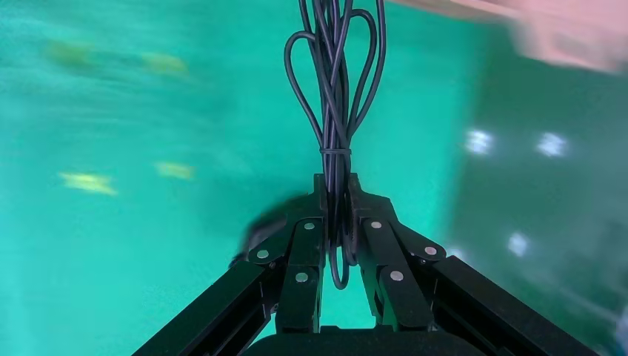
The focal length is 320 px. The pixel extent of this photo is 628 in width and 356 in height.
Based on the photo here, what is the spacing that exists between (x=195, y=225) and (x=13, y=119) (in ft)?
0.422

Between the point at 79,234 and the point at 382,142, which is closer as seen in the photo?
the point at 79,234

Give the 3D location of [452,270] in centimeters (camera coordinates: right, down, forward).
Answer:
(3.9, 2.6, 9.3)

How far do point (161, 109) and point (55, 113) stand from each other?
0.197ft

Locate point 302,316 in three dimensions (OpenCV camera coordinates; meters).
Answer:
(-0.003, 0.032, 0.076)

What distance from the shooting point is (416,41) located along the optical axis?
0.302 metres

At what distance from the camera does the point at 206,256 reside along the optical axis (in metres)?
0.270

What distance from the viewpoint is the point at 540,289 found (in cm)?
50.8

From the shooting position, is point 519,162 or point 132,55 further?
point 519,162

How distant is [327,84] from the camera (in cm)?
12.8

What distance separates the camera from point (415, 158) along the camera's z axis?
1.130ft

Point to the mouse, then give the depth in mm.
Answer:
[266, 222], 285 mm

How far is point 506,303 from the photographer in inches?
3.16

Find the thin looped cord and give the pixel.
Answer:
(335, 96)

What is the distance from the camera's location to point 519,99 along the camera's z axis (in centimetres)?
37.2

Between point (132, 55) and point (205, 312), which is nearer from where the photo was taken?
point (205, 312)

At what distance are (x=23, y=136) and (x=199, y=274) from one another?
0.153 meters

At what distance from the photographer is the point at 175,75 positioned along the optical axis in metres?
0.222

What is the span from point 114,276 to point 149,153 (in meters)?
0.097
